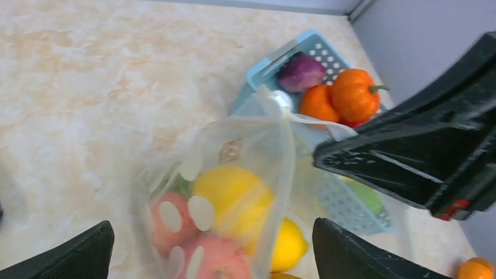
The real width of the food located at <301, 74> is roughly 5.8 centimeters.
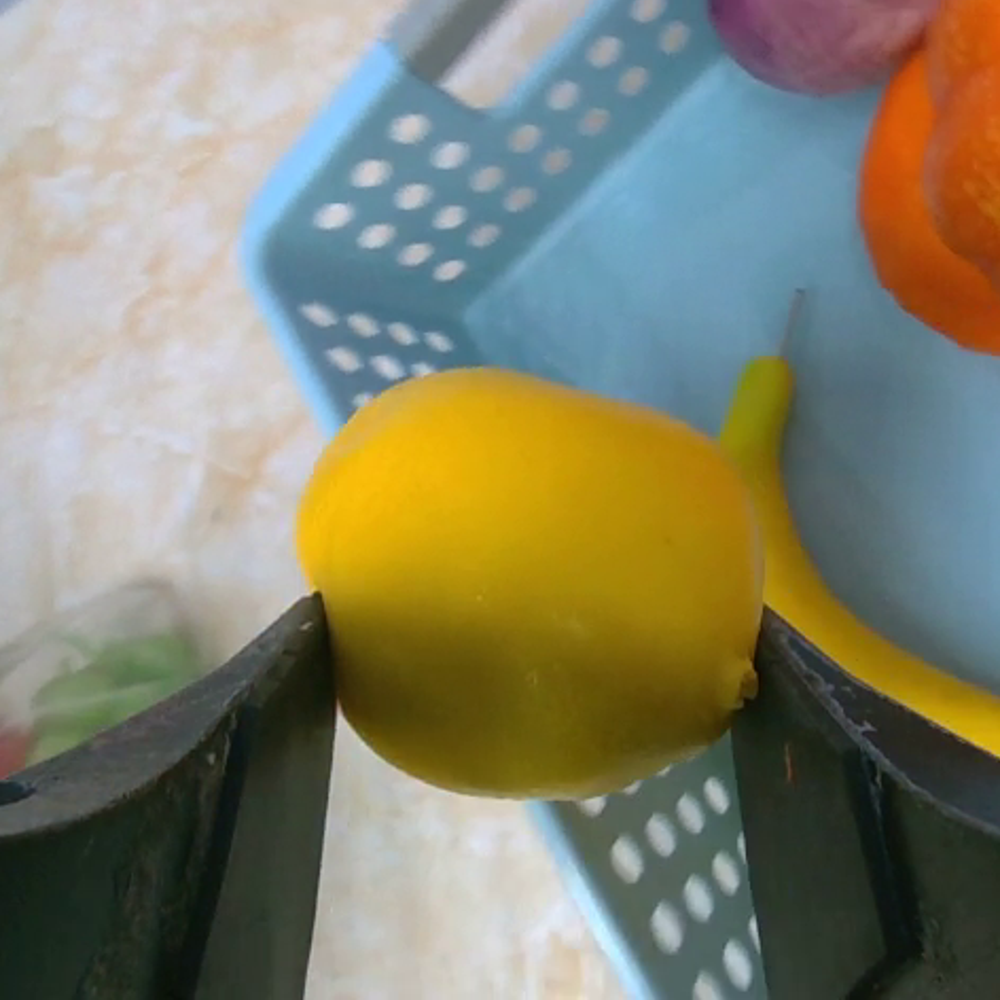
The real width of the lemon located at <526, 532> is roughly 6.3 centimeters.
